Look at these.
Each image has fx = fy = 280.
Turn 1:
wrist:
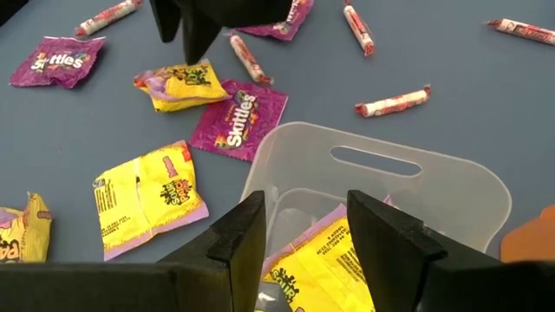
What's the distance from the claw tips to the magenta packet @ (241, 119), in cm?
The Euclidean distance from the gripper fingertips to the magenta packet @ (241, 119) is 17.0 cm.

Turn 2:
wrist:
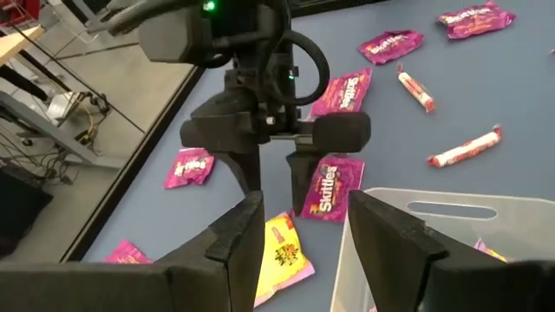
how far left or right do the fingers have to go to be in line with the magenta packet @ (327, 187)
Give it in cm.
Measured sideways from the fingers, the position of the magenta packet @ (327, 187) is 4.3 cm right.

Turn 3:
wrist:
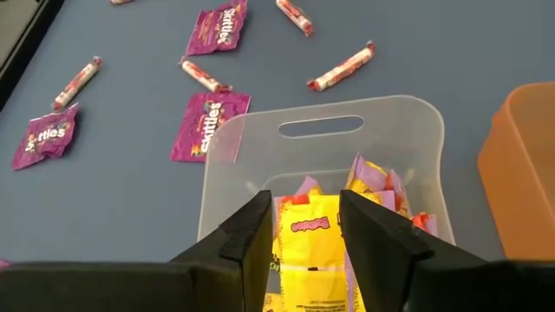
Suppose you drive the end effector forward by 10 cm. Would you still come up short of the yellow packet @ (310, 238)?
nope

